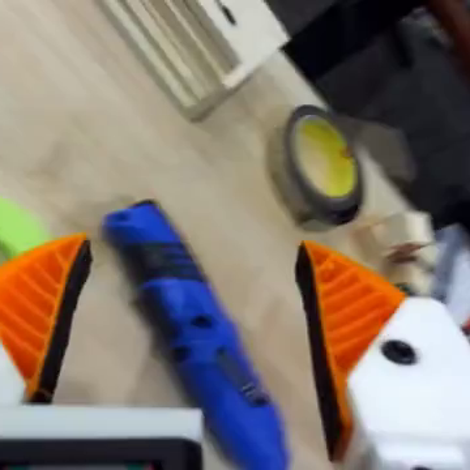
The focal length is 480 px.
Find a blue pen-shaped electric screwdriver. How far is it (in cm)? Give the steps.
Location: (176, 299)
Opposite edges: (171, 355), (231, 322)
Size in pixels = √((231 − 171)² + (355 − 322)²) = 68 px
True size ≈ 4.4 cm
Distance = focal length × true size / size in pixels = 480 × 4.4 / 68 = 31.1 cm
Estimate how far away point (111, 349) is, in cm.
30.9
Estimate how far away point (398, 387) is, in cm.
11.9
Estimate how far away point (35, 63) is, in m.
0.333
